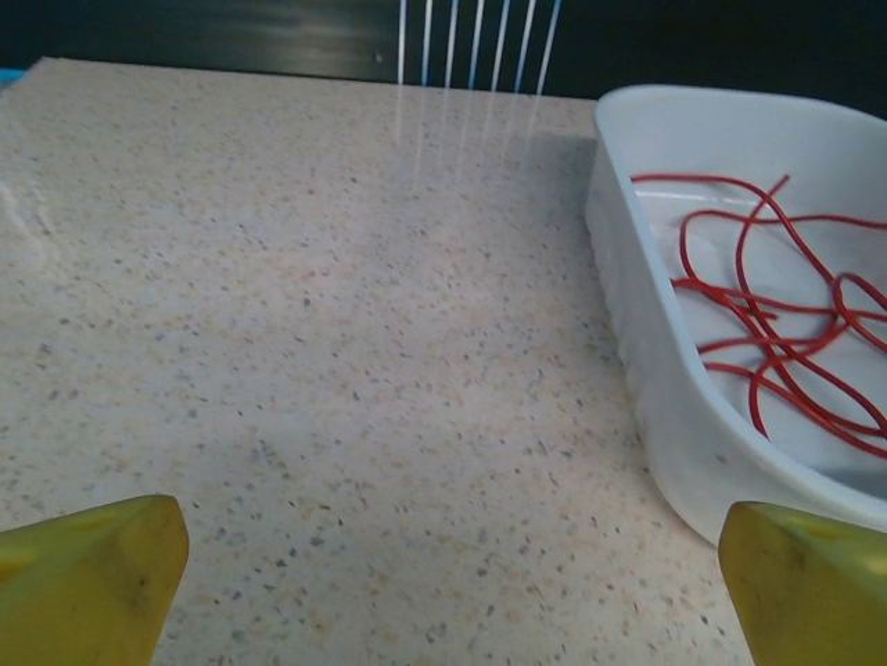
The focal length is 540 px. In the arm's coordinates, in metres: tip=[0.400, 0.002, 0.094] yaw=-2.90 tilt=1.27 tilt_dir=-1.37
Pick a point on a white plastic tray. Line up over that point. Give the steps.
White plastic tray: pixel (710, 457)
Spot straight below the gripper: (419, 662)
Gap right in the image: about 0.078 m
Gap up in the image: about 0.042 m
Image right, in the arm's axes = (cos(yaw), sin(yaw)) = (cos(-2.90), sin(-2.90)) = (-0.971, -0.239)
Image up, in the arm's axes = (-sin(yaw), cos(yaw)) = (0.239, -0.971)
Move = gap right * image right + gap up * image up = 0.078 * (-0.971, -0.239) + 0.042 * (0.239, -0.971) = (-0.066, -0.059) m
Target = tip + move = (0.400, 0.002) + (-0.066, -0.059) = (0.334, -0.057) m
Length of the move = sqrt((-0.066)^2 + (-0.059)^2) = 0.089 m
Lined up to begin with (within 0.02 m)? 0.089 >= 0.02, so no
